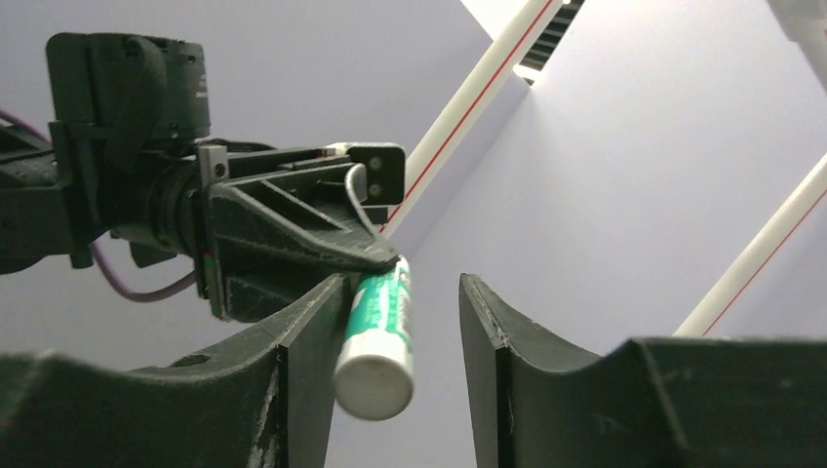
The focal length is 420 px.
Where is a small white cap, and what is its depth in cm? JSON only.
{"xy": [374, 366], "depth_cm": 9.8}
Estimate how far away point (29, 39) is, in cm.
46.0
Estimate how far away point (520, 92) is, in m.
0.875
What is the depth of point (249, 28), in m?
0.569
